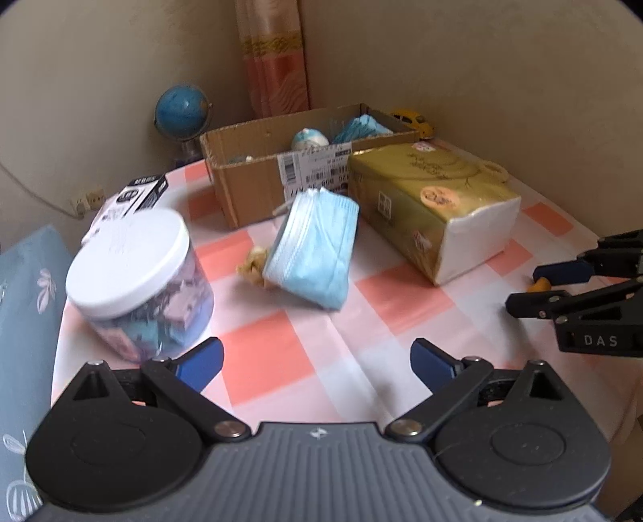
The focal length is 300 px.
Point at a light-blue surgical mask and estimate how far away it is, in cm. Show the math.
Pixel: (309, 258)
Edges: (278, 231), (350, 258)
Apparent size = √((350 − 278)² + (258 − 231)²) = 77 px
Actual size ≈ 5.2 cm
Distance from the camera = focal length × actual size ÷ apparent size = 300 × 5.2 ÷ 77 = 20.3 cm
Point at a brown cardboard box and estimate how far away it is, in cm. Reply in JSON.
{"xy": [248, 189], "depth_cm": 26.3}
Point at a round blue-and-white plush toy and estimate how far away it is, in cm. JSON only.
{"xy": [309, 138], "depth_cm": 33.7}
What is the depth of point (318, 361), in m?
0.18
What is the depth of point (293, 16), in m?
0.64
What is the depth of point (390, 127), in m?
0.34
